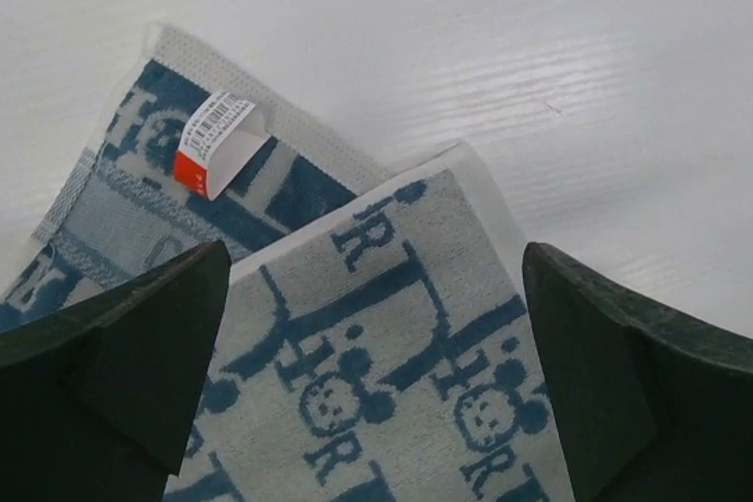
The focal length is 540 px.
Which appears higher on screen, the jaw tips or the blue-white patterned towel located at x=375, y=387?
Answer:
In the image, the jaw tips appear higher than the blue-white patterned towel located at x=375, y=387.
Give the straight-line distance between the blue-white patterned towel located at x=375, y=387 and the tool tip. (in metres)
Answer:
Measured at the fingertips, my distance to the blue-white patterned towel located at x=375, y=387 is 0.099 metres.
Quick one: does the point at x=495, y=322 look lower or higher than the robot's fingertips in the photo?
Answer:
In the photo, the point at x=495, y=322 appears lower than the robot's fingertips.
